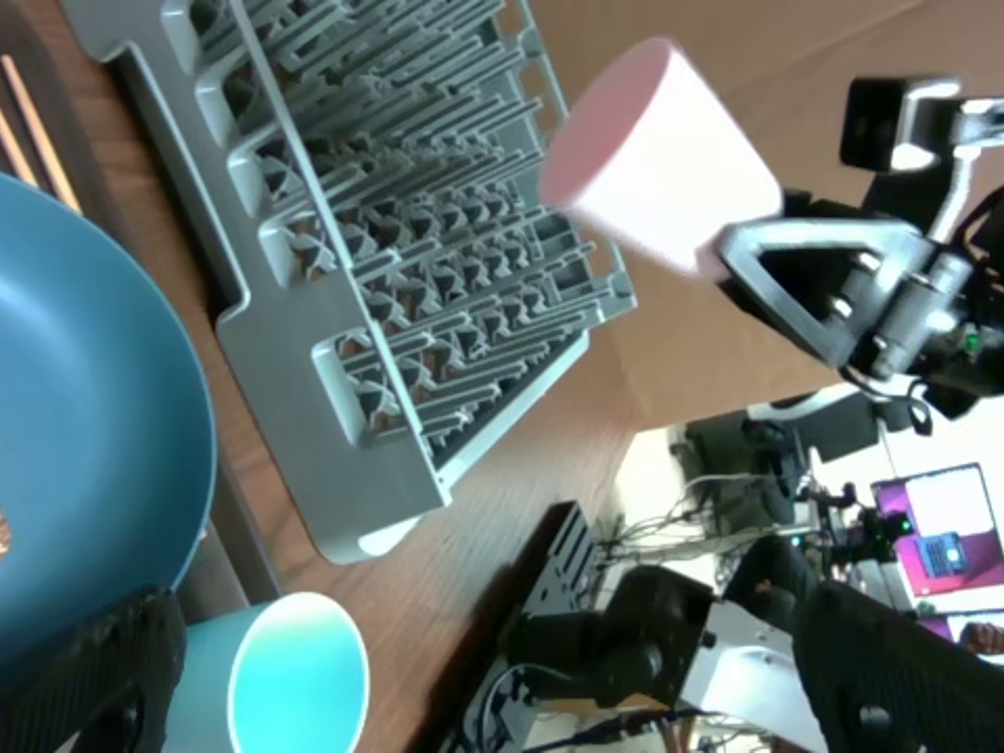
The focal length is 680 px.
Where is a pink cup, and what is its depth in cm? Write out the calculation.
Position in the image: (657, 174)
Endpoints: (581, 98), (725, 223)
Apparent size = √((725 − 581)² + (223 − 98)²) = 191 px
Actual size ≈ 7.5 cm
Depth = focal length × actual size / apparent size = 680 × 7.5 / 191 = 26.7 cm
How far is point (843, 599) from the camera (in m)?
0.086
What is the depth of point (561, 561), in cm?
64.3
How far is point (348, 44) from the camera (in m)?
0.519
